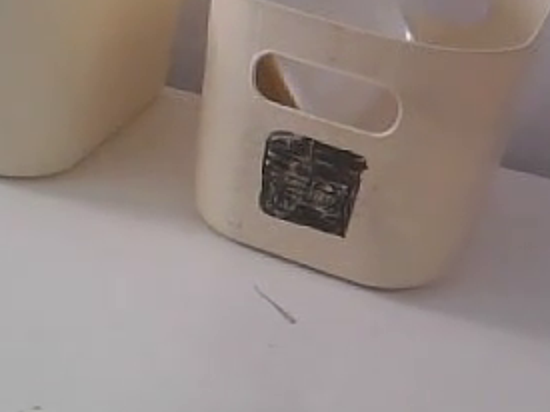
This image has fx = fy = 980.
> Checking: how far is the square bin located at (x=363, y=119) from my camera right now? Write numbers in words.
Fifty-two centimetres.
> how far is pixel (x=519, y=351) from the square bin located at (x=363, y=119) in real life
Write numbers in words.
Fifteen centimetres.
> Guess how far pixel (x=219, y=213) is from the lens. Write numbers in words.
Fifty-seven centimetres.
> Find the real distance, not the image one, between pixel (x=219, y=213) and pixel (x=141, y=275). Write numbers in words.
Six centimetres.
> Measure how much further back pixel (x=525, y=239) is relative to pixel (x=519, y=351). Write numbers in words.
Twelve centimetres.
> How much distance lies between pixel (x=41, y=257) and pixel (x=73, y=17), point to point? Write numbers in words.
Thirteen centimetres.
